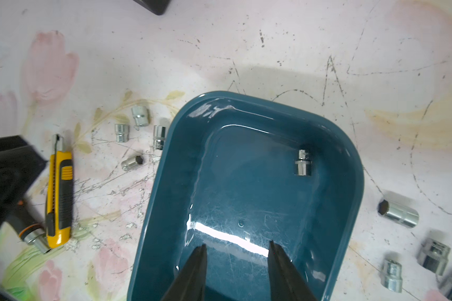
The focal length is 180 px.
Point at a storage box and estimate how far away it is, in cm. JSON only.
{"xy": [244, 191], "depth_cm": 21.1}
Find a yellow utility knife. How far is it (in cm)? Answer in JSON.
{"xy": [59, 191], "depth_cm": 25.9}
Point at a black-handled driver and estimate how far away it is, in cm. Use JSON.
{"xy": [31, 232], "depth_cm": 27.2}
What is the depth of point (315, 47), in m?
0.196
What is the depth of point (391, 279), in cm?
17.1
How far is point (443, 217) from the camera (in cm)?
17.2
